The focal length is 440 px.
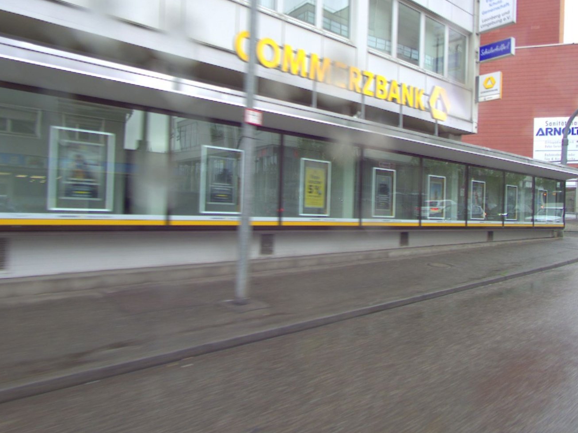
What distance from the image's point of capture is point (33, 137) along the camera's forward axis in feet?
23.4

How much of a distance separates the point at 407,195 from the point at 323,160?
4.71m

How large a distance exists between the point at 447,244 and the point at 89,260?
33.4 ft

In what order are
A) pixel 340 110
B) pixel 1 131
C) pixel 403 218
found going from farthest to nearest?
pixel 403 218 > pixel 340 110 > pixel 1 131

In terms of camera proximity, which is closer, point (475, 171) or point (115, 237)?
point (115, 237)

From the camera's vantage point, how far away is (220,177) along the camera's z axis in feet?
27.6

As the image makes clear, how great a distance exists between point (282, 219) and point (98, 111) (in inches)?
157

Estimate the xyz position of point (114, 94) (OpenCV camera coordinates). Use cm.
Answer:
(-271, -182, 666)

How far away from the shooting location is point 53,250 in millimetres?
6712

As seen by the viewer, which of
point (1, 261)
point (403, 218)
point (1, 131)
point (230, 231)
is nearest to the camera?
point (1, 261)

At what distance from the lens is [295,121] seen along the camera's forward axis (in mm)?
8685

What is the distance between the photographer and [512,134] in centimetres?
3048

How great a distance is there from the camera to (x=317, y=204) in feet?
33.5

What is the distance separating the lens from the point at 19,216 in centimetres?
601

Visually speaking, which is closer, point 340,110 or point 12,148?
point 12,148

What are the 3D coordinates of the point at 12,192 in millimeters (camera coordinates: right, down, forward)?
(-4524, -375, 6971)

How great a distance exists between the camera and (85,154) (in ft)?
22.5

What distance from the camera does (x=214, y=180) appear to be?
27.5ft

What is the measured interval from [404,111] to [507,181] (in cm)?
830

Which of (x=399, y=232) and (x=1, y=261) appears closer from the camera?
(x=1, y=261)

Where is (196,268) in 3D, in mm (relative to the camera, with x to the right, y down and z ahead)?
(-1657, 895, 7844)

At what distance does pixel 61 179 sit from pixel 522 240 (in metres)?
15.3

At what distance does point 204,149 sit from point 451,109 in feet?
26.4
